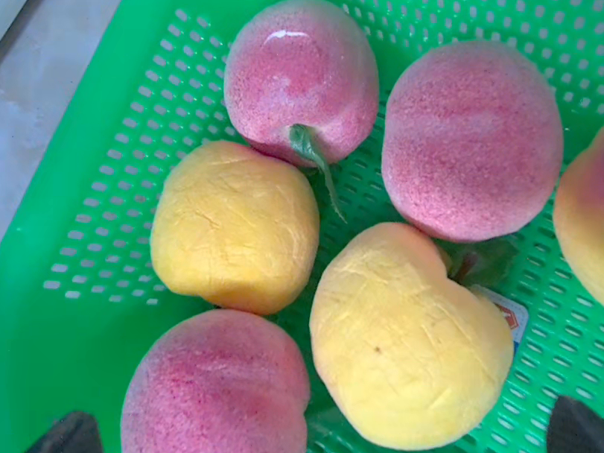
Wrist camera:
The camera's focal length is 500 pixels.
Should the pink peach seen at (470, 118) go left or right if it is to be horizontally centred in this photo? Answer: left
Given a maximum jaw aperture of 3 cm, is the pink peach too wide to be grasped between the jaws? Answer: yes
